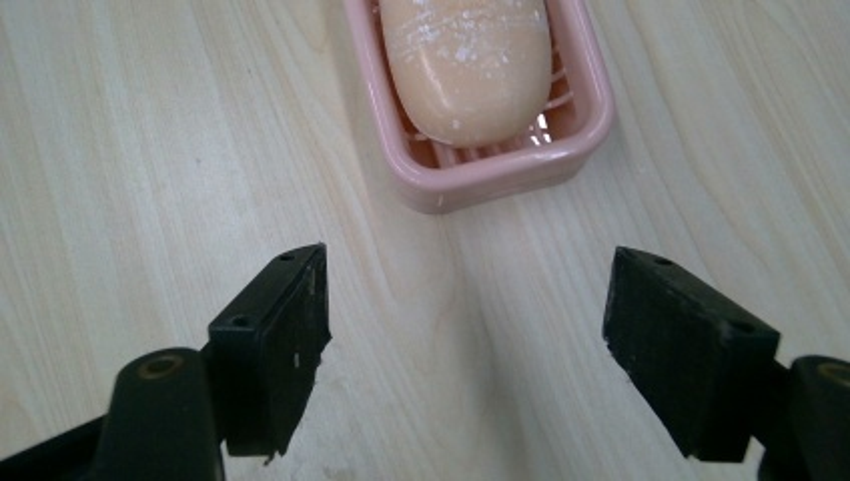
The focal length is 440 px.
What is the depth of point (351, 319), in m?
0.18
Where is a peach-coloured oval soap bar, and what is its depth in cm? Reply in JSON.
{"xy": [468, 45], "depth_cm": 14.5}
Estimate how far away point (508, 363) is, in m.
0.17
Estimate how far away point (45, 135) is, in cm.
19.1
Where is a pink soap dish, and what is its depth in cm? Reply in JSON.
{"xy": [450, 177], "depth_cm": 15.0}
